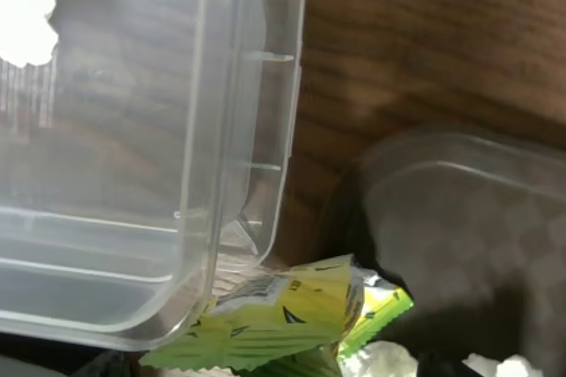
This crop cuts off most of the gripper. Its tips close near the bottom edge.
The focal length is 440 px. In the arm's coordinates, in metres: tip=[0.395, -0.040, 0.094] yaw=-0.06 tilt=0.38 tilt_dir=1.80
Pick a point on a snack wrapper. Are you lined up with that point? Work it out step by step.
Snack wrapper: at (299, 317)
Spot straight below the gripper: (264, 373)
Offset right in the image: about 0.007 m
Offset up in the image: about 0.011 m
Image right, in the arm's axes = (cos(yaw), sin(yaw)) = (cos(-0.06), sin(-0.06)) = (0.998, -0.060)
Image up, in the arm's axes = (-sin(yaw), cos(yaw)) = (0.060, 0.998)
Move = offset right * image right + offset up * image up = 0.007 * (0.998, -0.060) + 0.011 * (0.060, 0.998) = (0.008, 0.011) m
New position = tip + move = (0.395, -0.040) + (0.008, 0.011) = (0.403, -0.029) m
Distance to move = sqrt(0.008^2 + 0.011^2) = 0.014 m
Lined up (within 0.02 m)? 0.014 < 0.02, so yes
